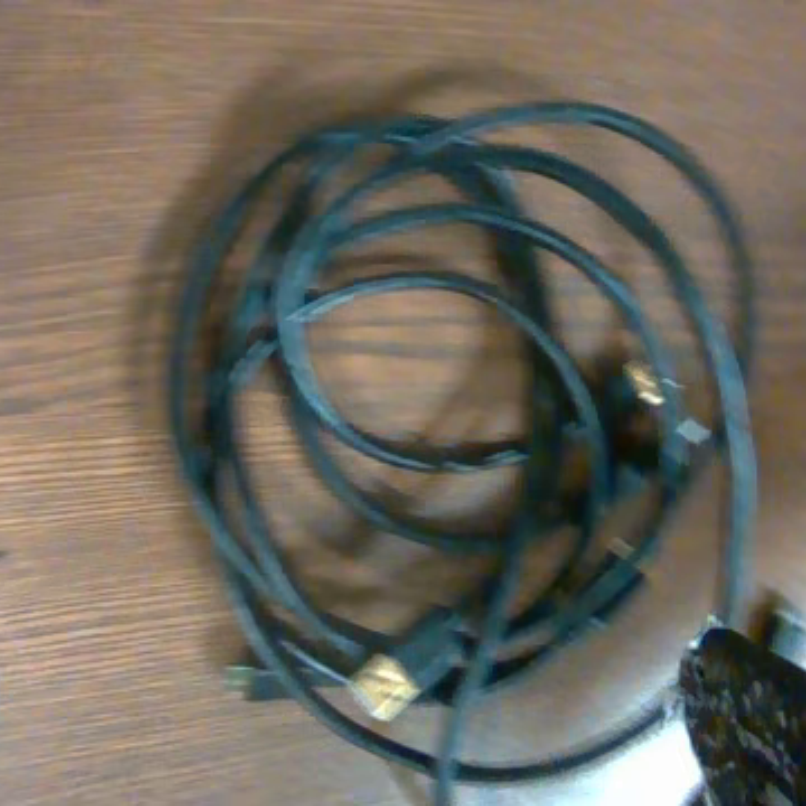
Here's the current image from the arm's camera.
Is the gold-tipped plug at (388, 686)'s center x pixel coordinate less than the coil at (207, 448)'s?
no
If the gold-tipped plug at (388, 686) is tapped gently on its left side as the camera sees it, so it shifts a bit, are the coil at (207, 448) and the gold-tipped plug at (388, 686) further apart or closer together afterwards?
further apart
